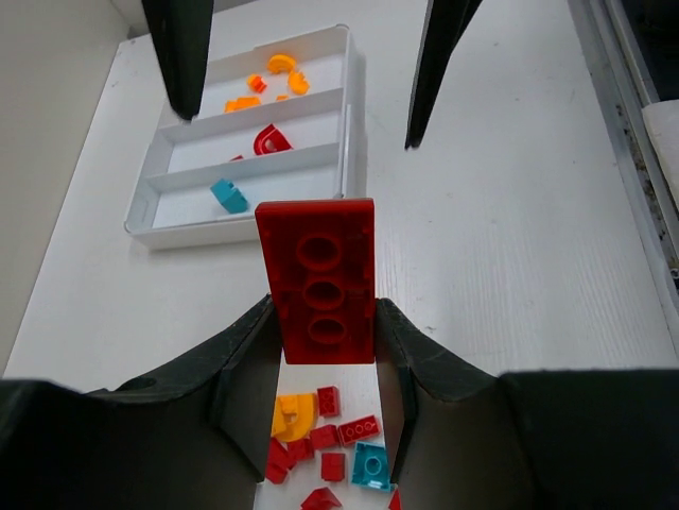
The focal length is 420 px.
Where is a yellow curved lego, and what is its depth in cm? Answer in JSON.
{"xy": [279, 63], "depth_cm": 54.9}
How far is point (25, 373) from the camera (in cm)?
48.3
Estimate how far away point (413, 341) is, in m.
0.10
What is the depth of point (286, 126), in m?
0.51
